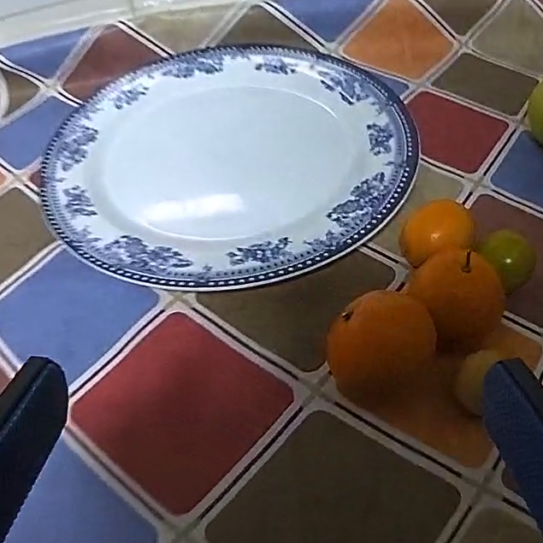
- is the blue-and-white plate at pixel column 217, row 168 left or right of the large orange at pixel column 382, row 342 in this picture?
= left
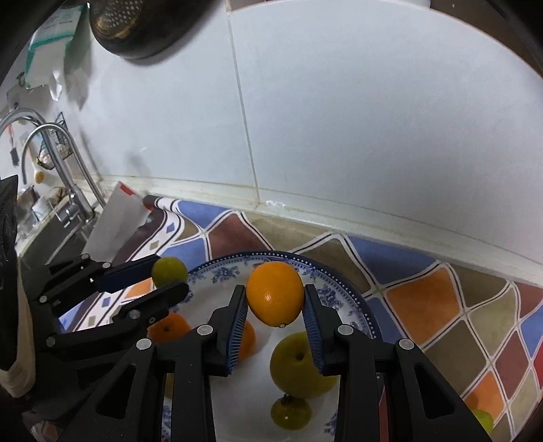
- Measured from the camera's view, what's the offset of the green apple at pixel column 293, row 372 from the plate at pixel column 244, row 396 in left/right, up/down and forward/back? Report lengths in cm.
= 3.5 to the right, 4.4 up, 2.0 back
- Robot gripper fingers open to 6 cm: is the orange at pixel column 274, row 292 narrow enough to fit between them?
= Yes.
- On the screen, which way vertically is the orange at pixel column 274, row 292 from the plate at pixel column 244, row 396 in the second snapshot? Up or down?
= up
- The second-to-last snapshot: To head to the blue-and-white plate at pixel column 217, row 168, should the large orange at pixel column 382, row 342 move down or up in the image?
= up
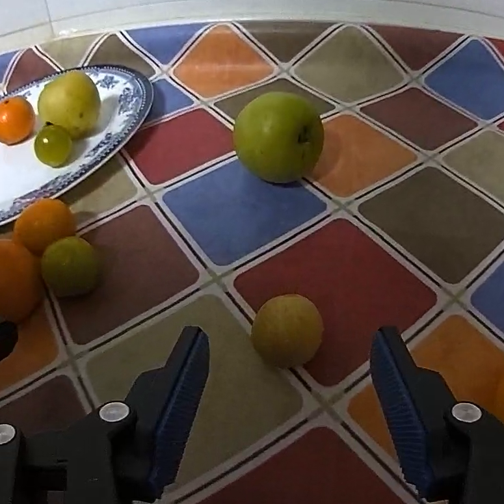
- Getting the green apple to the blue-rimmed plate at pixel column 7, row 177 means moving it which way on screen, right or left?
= left
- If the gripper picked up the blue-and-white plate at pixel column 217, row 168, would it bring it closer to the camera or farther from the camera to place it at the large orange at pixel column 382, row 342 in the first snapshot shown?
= closer
